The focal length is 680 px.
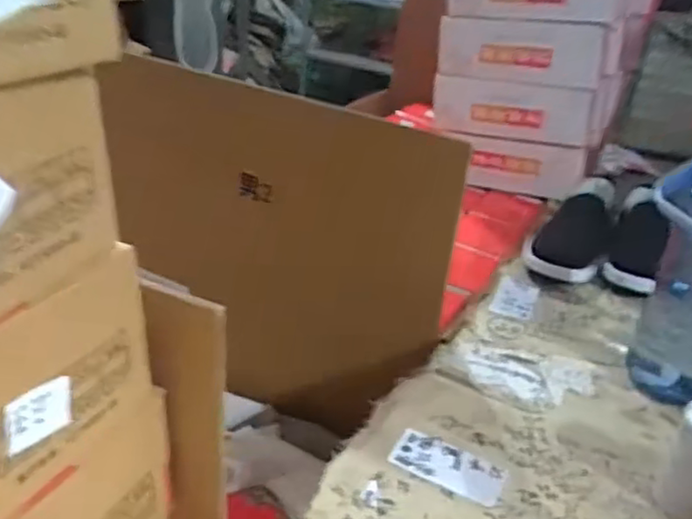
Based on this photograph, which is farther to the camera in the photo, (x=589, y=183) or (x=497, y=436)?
(x=589, y=183)

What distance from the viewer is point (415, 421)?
69.6 cm

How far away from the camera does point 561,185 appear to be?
55.09 inches

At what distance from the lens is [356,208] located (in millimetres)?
1056

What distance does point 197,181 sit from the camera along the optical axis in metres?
1.188

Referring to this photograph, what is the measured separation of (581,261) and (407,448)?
476mm

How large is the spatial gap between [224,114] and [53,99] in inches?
34.35

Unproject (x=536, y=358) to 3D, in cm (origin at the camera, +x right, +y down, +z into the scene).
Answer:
(22.3, 11.7, 80.4)

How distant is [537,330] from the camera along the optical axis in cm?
86.2

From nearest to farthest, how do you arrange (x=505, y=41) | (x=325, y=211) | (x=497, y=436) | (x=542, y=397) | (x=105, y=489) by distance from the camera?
(x=105, y=489)
(x=497, y=436)
(x=542, y=397)
(x=325, y=211)
(x=505, y=41)

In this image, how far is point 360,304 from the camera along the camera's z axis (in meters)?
1.021

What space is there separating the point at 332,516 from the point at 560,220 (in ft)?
2.036

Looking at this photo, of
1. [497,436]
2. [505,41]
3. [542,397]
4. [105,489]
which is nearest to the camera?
[105,489]

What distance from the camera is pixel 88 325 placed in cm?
37.0

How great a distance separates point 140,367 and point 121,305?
0.174ft

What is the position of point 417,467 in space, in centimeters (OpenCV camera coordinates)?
(6.7, 19.5, 64.1)

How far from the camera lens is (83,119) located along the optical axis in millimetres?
341

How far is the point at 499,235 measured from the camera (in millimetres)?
1300

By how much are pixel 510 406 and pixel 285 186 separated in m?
0.564

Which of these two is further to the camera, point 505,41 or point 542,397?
point 505,41

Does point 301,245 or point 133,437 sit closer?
point 133,437

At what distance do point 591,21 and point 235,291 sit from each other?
79.1 cm

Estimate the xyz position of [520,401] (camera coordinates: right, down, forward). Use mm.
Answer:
(188, 153, 736)
